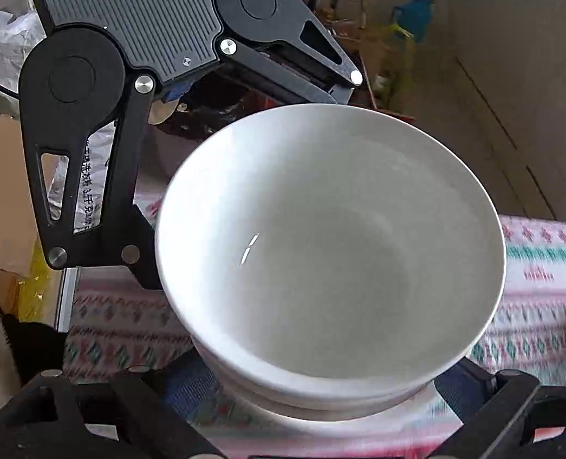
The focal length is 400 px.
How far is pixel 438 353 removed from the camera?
0.309 ft

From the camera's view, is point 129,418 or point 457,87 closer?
point 129,418

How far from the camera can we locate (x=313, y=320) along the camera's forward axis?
0.440 feet

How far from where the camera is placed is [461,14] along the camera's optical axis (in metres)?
1.46

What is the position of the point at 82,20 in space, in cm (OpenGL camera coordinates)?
(-7.6, 7.7, -12.1)

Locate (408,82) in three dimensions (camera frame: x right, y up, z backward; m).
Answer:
(0.388, 0.474, -1.181)

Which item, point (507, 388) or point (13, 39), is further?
point (13, 39)

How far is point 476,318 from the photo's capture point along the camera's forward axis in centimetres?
9.7

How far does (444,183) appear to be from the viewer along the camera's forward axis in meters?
0.13

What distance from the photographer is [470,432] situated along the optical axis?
0.201 feet

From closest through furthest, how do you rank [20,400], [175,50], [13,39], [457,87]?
[20,400] < [175,50] < [13,39] < [457,87]

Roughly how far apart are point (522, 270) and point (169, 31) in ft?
1.09

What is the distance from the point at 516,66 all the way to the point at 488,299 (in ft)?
4.76

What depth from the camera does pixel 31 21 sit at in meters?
0.59

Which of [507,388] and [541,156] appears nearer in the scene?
[507,388]

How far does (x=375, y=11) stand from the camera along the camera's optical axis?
1.50 m

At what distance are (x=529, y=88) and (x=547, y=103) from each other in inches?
4.33

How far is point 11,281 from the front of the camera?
0.61 meters

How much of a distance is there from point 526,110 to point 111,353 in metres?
1.40

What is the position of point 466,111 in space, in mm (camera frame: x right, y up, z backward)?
(735, 498, -1482)

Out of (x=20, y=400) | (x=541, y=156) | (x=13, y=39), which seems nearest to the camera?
(x=20, y=400)

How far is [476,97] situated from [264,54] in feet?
5.02
